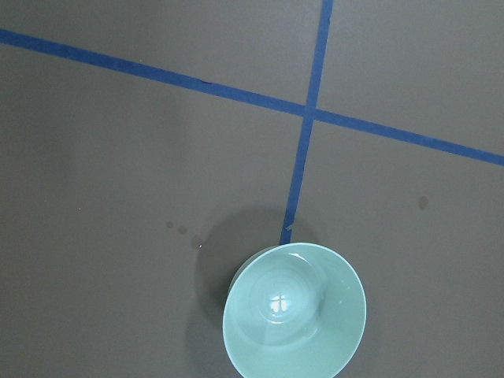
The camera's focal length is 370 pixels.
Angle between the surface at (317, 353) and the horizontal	73°
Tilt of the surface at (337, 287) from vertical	21°
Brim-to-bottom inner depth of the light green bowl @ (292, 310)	1.7 inches
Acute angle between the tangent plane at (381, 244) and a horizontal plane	0°
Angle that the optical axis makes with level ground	77°
